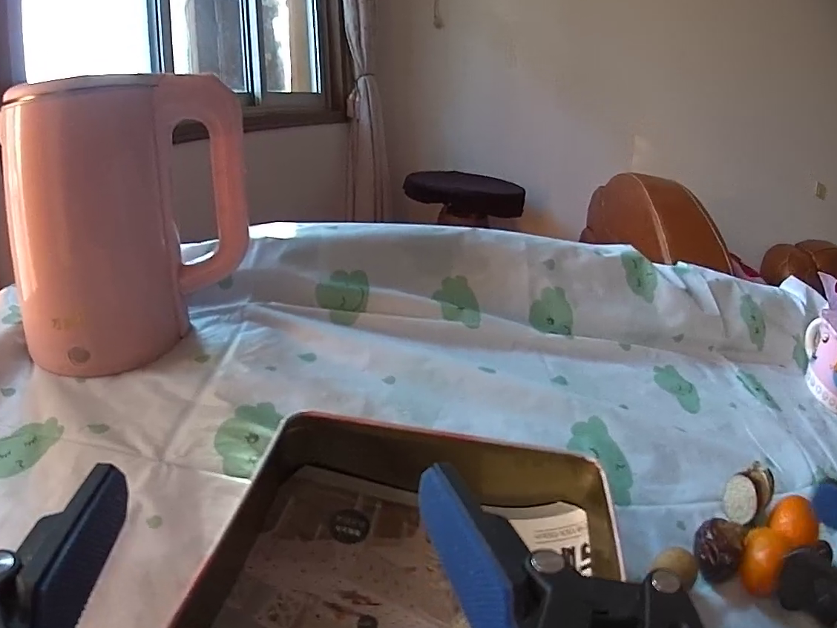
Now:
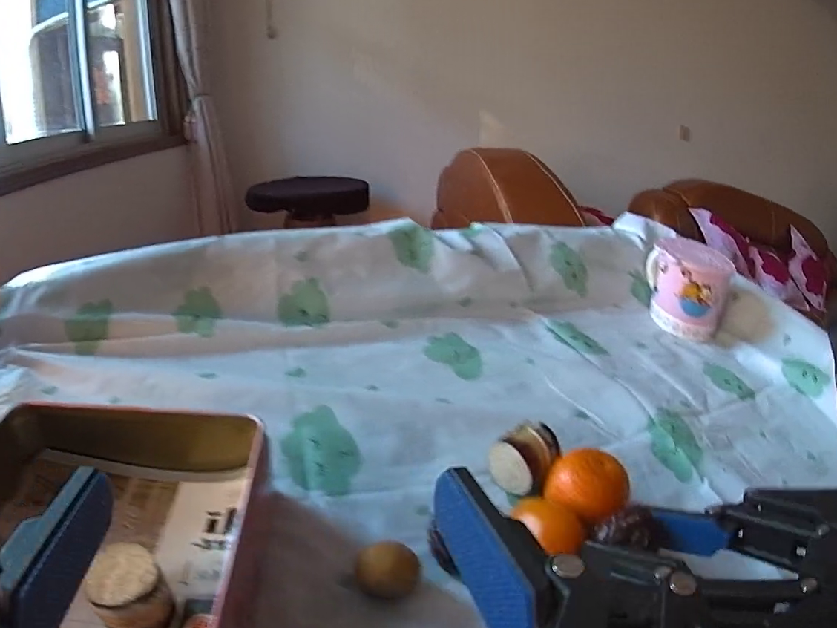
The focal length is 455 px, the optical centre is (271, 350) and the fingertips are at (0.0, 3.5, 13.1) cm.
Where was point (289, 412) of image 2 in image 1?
[568, 419]
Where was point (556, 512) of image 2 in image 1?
[779, 539]
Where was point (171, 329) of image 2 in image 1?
[435, 314]
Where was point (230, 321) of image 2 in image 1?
[490, 317]
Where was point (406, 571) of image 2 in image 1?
[692, 576]
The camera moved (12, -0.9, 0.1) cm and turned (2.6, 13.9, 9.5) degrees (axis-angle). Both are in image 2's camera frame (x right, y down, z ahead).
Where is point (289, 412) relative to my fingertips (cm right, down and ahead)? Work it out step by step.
Match in image 1: (568, 419)
Lens distortion: too large to triangulate
Depth by eye ≈ 27.9 cm
Right of the camera = (x − centre x) × depth / focal length = (289 − 271) × 27.9 / 455 = 1.1 cm
Down from the camera = (y − centre y) × depth / focal length = (412 − 350) × 27.9 / 455 = 3.8 cm
From the fingertips = (right, down, depth) − fingertips = (1.1, 3.8, 27.9) − (0.0, 3.5, 13.1) = (1.1, 0.3, 14.8) cm
Between the fingers? no
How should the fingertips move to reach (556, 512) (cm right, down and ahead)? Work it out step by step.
Match in image 1: (779, 539)
Lens distortion: too large to triangulate
Depth by eye ≈ 15.7 cm
Right of the camera ≈ 12.2 cm
Down from the camera ≈ 6.9 cm
From the fingertips = (right, down, depth) − fingertips = (12.2, 6.9, 15.7) − (0.0, 3.5, 13.1) = (12.2, 3.4, 2.6) cm
Between the fingers? no
